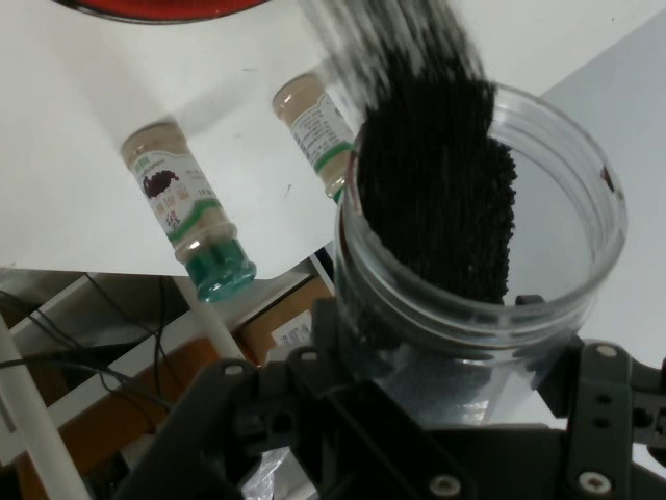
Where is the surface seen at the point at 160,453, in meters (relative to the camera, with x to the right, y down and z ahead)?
(-0.030, 0.035, 0.108)

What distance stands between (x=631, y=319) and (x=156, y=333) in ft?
2.597

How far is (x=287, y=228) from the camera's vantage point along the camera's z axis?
0.662 m

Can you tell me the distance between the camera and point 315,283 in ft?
4.412

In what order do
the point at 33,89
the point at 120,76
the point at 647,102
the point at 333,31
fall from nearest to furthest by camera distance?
the point at 33,89
the point at 120,76
the point at 333,31
the point at 647,102

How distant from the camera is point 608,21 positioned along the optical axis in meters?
0.668

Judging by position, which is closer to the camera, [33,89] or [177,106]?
[33,89]

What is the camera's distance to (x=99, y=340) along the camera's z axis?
128.0 cm

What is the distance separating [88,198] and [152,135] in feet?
0.215

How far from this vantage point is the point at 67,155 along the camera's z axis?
338mm

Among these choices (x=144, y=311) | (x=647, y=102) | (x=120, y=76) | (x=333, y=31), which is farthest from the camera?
(x=144, y=311)

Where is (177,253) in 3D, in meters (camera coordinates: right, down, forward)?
(-0.087, 0.003, 0.350)

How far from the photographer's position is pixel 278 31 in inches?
13.68

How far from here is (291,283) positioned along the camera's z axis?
133.8 cm

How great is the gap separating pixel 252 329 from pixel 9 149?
43.98 inches

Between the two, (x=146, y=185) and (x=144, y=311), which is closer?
(x=146, y=185)

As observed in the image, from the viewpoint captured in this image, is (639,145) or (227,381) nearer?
(227,381)

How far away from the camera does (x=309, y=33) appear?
365mm

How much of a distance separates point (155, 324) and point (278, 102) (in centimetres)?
101.4

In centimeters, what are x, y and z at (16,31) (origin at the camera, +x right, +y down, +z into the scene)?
(-12.5, -8.6, 25.0)

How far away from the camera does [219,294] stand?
13.68 inches

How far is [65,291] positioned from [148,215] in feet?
2.278

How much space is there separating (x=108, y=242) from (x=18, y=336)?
73.3 centimetres
